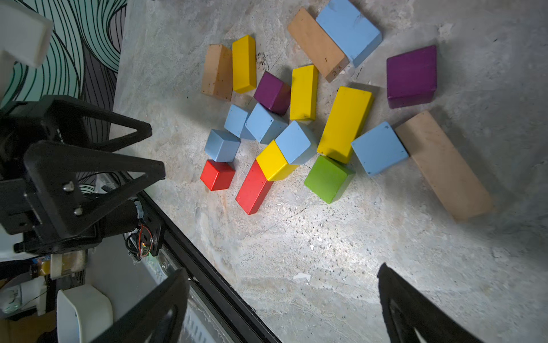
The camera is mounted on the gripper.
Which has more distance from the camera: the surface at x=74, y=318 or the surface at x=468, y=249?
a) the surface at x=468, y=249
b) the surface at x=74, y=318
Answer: b)
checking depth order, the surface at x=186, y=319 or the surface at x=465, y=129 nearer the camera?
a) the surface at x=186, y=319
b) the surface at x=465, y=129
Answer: b)
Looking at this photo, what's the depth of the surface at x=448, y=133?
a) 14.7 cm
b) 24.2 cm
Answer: a)
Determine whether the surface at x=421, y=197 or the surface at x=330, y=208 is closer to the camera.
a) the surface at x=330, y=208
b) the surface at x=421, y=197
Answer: b)
